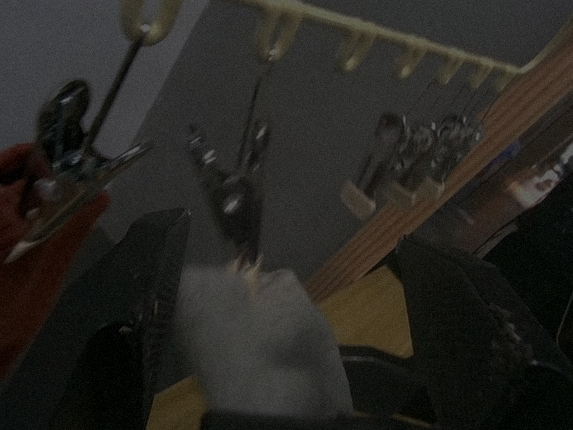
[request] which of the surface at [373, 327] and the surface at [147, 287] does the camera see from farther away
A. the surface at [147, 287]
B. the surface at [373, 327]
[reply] B.
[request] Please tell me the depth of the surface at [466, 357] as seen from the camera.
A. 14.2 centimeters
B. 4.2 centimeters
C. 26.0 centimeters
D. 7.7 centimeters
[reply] D.
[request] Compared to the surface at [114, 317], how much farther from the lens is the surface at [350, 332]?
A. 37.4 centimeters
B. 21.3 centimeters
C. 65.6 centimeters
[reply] A.
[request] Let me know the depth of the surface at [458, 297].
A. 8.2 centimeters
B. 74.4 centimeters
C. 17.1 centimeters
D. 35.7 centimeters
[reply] A.
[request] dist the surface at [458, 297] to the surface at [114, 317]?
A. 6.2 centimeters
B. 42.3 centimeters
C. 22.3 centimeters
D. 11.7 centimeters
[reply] A.
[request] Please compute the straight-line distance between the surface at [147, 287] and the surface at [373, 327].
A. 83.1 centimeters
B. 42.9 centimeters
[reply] B.
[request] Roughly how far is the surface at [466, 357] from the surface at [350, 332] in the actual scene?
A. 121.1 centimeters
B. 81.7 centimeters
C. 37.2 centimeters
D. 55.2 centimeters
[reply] C.
